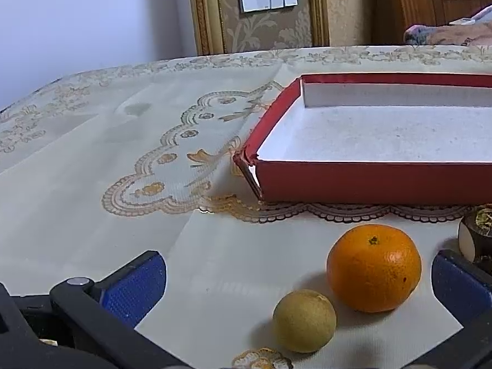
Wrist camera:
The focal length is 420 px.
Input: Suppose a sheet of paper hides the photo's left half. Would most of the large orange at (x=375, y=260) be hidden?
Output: No.
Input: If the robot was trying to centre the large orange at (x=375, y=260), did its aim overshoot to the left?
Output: Yes.
